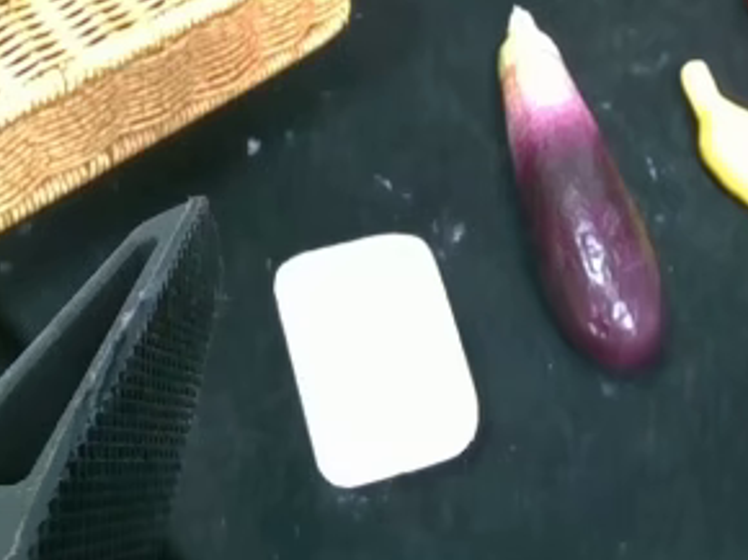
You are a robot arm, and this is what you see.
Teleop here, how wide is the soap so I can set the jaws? I'd put it at 6.1 cm.
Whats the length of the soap That's around 8.6 cm.
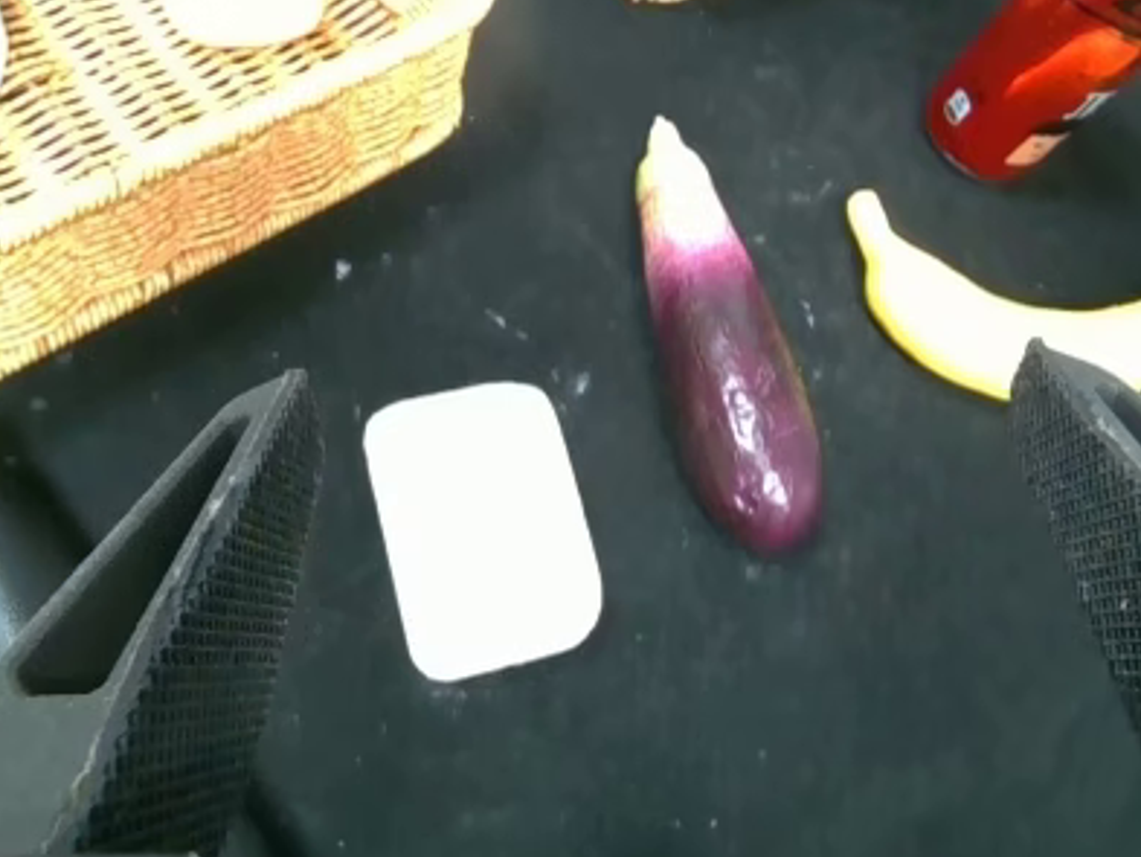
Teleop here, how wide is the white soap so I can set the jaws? I'd put it at 6.0 cm.
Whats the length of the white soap That's around 8.6 cm.
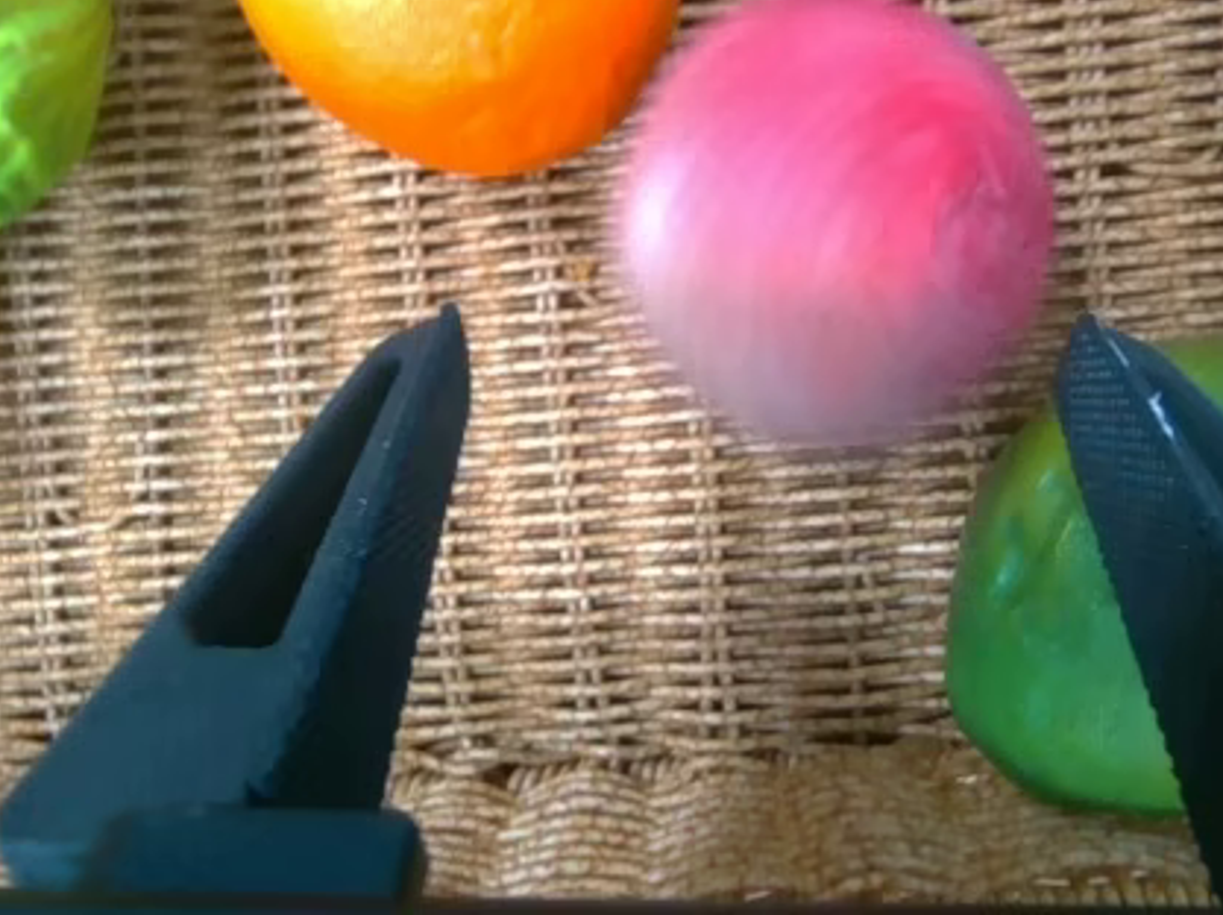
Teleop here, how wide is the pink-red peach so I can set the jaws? I'd put it at 6.8 cm.
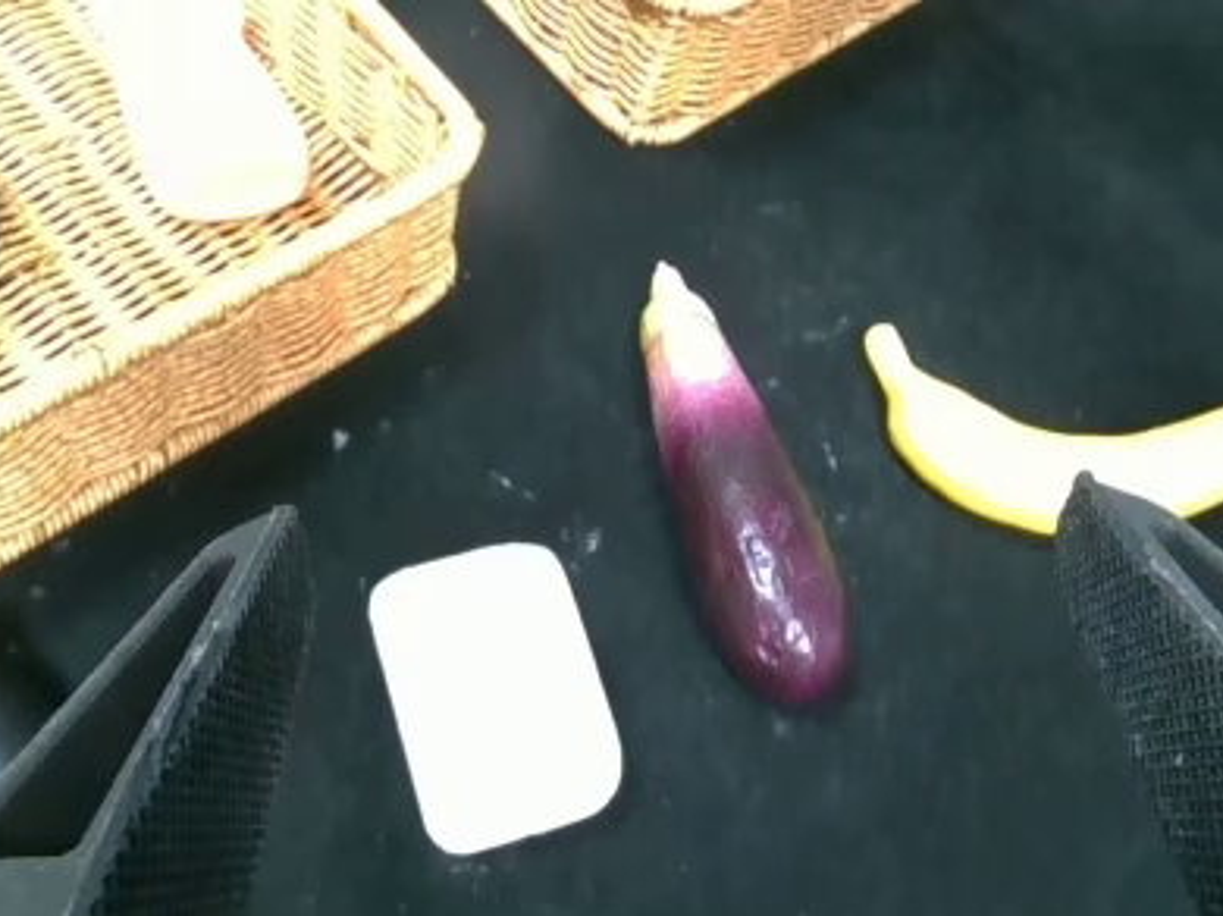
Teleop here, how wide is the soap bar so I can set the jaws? I'd put it at 6.1 cm.
